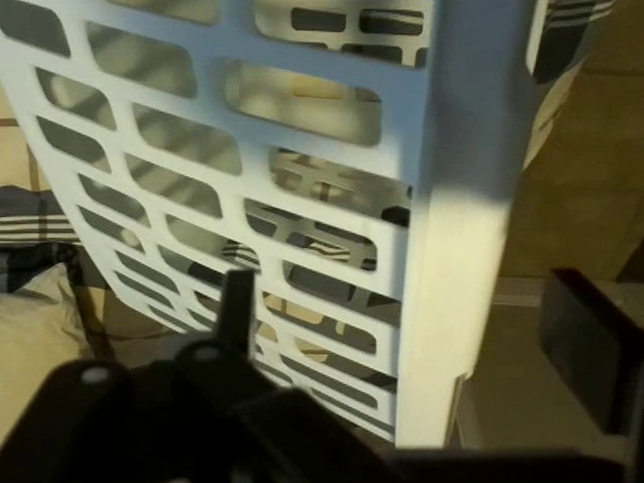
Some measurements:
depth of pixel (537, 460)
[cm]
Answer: 9.9 cm.
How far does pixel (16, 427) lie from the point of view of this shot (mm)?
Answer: 99 mm.
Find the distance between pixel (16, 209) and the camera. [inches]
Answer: 27.3 in.
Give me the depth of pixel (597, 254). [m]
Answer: 1.725 m.
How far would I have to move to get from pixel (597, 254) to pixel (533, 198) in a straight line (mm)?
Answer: 262 mm.
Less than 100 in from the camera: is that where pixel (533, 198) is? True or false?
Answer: True.
